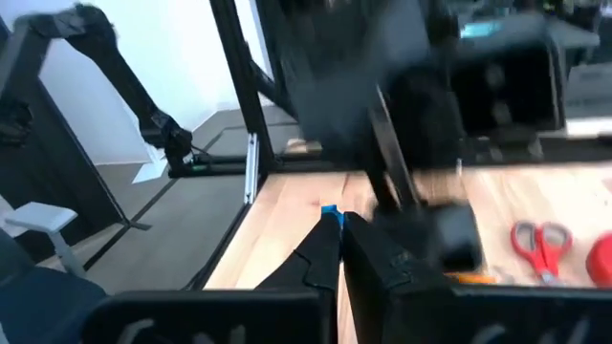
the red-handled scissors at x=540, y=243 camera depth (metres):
0.428
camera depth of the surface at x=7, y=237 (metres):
1.148
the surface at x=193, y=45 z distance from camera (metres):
3.073
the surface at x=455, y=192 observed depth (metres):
0.570
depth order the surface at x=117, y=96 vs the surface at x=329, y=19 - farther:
surface at x=117, y=96
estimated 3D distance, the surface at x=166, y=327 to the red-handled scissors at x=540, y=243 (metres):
0.523
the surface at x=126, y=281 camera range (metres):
1.690
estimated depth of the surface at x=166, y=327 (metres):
0.035
